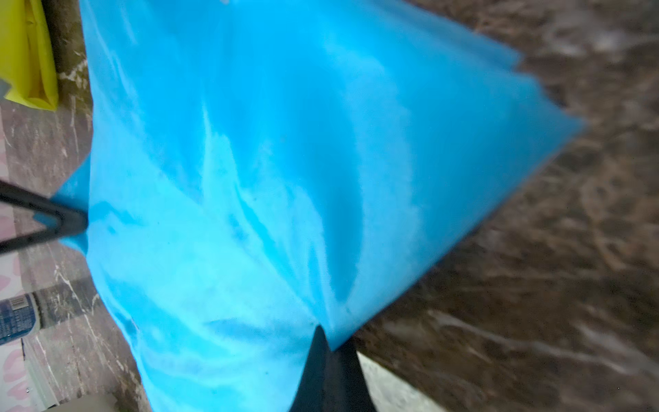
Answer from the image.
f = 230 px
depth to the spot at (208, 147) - 9.9 centimetres.
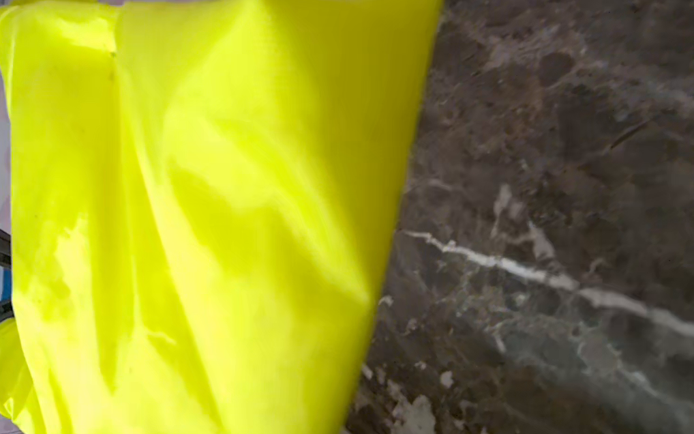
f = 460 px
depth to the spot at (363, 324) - 7.0 centimetres.
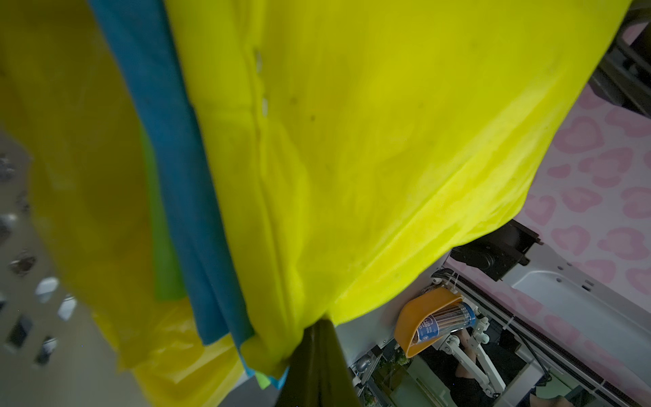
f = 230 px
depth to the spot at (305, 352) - 7.3 centimetres.
